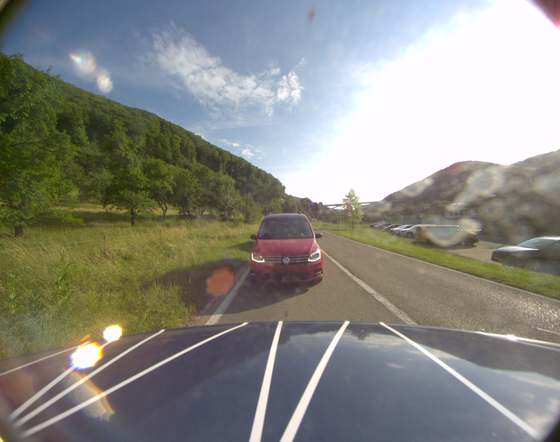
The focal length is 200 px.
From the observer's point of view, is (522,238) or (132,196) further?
(522,238)

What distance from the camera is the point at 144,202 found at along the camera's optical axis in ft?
58.5

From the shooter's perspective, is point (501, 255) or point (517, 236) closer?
point (501, 255)

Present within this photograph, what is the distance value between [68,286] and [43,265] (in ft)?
6.75

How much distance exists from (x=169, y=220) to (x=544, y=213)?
3955cm

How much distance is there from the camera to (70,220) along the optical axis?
12.3m

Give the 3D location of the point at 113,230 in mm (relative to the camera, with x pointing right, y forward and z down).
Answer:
(-13557, 15900, 560)

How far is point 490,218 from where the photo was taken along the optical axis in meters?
29.8

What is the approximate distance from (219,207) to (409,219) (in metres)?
65.6

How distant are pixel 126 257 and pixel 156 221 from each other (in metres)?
16.3

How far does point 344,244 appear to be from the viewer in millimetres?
12945

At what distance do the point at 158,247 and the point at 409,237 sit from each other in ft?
96.4

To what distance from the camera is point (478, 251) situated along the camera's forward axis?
15.7 meters

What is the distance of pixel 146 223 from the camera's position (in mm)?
20964

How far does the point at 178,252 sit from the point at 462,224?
54.9 meters

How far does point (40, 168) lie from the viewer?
28.3ft

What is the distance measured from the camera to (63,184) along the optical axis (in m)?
12.0

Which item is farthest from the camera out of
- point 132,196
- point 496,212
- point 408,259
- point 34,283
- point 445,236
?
point 496,212

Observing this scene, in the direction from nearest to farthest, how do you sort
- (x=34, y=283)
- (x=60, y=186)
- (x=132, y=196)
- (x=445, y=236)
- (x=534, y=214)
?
(x=34, y=283)
(x=60, y=186)
(x=132, y=196)
(x=445, y=236)
(x=534, y=214)

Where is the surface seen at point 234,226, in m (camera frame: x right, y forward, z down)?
(-5.97, 25.19, 0.47)

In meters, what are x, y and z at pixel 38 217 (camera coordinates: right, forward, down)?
(-14.17, 11.51, -0.34)

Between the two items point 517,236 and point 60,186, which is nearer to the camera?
point 60,186

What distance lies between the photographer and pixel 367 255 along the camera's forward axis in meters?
8.90
